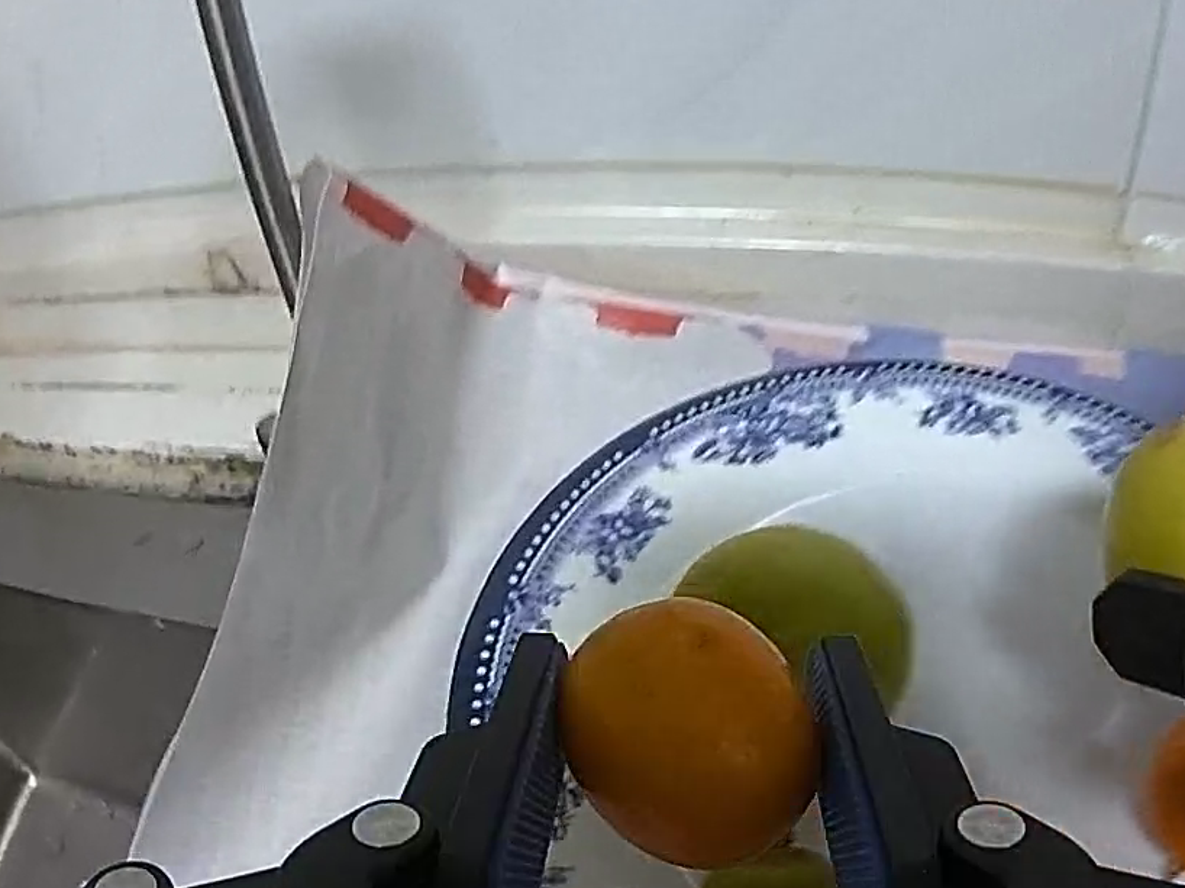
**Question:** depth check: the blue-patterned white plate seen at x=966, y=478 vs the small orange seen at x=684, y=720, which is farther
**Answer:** The blue-patterned white plate is deeper.

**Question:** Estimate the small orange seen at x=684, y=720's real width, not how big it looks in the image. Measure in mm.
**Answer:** I'd put it at 30 millimeters.

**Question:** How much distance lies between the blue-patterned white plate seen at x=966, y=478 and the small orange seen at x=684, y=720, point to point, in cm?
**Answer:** Close to 16.3 centimeters.

